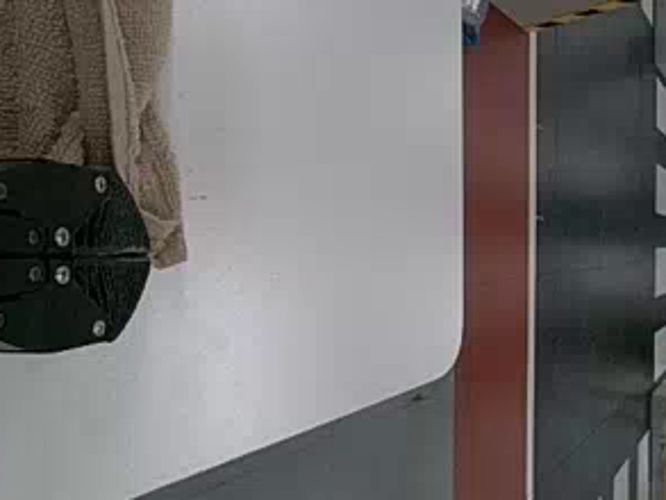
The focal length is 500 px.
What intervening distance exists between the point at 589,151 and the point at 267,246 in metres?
3.904

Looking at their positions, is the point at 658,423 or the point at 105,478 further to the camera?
the point at 658,423

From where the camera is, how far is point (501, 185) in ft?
8.098

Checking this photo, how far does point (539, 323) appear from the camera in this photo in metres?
2.903

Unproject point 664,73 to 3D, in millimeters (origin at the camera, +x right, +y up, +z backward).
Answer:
(3699, 1968, -5616)

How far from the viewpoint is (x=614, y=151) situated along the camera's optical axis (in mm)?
4136

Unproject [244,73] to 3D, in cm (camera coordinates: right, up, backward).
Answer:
(-4.9, 9.7, -27.0)

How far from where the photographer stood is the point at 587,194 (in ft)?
11.711

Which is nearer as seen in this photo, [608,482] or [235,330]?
[235,330]

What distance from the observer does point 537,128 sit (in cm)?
282.9

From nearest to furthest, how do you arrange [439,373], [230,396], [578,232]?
1. [230,396]
2. [439,373]
3. [578,232]

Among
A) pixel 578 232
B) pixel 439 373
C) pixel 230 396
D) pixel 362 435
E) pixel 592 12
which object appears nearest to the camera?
pixel 230 396

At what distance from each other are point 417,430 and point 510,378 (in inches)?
35.44

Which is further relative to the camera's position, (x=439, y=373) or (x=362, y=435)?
(x=362, y=435)

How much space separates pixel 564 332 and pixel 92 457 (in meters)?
3.447

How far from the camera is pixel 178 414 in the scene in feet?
0.785

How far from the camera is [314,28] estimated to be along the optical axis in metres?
0.310

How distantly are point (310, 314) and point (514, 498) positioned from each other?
9.385 ft

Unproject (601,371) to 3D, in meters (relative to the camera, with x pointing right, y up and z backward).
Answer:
(2.077, -0.945, -3.881)

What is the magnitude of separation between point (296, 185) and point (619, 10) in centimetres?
499.8

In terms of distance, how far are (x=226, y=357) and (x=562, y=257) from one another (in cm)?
329.8

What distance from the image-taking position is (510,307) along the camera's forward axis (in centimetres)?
256.5

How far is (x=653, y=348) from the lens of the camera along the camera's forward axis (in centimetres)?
546.6
